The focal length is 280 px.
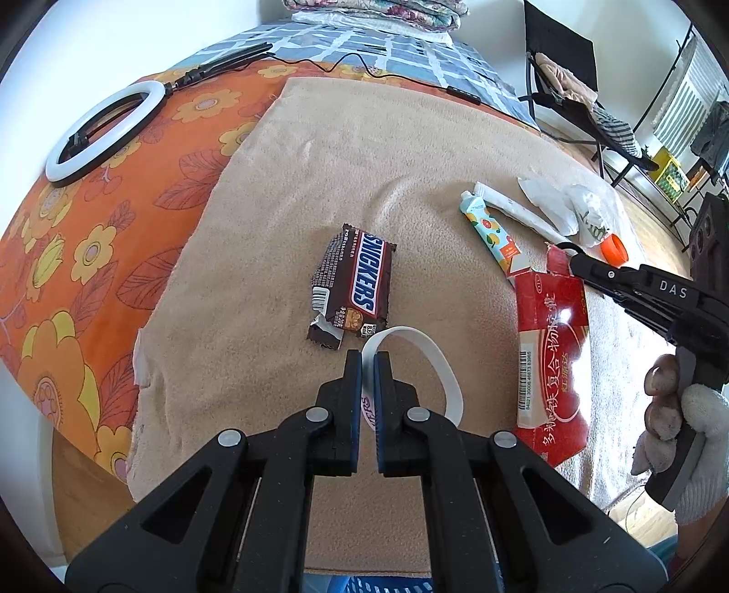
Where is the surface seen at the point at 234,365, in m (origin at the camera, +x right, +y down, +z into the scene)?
(-0.075, 0.044, 0.144)

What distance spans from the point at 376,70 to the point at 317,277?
456 mm

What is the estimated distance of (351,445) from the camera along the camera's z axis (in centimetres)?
6.8

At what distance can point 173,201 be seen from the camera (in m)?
0.202

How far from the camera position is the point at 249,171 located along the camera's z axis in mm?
216

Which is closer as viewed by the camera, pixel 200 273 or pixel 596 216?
pixel 200 273

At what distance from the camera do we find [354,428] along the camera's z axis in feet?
0.242

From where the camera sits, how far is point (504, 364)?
0.174 metres

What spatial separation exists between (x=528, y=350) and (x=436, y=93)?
1.476 feet

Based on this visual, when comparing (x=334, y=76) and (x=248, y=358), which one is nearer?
(x=248, y=358)

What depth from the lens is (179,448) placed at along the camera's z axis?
0.380 feet

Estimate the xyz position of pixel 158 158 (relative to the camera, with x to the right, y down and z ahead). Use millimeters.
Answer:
(-233, -145, 226)

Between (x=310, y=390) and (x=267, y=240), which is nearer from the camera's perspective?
(x=310, y=390)

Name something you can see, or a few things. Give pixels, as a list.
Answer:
- bed [114,192]
- white band [449,383]
- ring light [98,132]

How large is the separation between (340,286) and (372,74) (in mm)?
428

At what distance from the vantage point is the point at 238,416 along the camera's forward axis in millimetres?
133

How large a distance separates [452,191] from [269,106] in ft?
0.835

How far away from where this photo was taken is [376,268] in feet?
0.572
